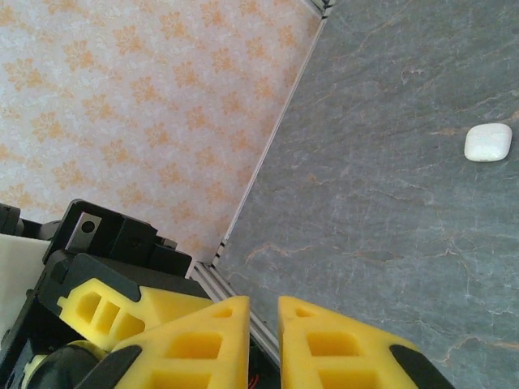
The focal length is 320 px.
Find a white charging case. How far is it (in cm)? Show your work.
Location: (488, 142)
Edges: (488, 123), (488, 161)
Apparent size = 161 - 123 = 38 px
Actual size: about 4.6 cm
Depth = focal length * actual size / apparent size = 320 * 4.6 / 38 = 38.7 cm
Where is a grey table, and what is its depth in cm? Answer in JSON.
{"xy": [381, 244], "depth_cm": 44.7}
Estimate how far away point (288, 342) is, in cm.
6.7
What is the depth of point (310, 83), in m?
0.693
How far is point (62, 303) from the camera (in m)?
0.123
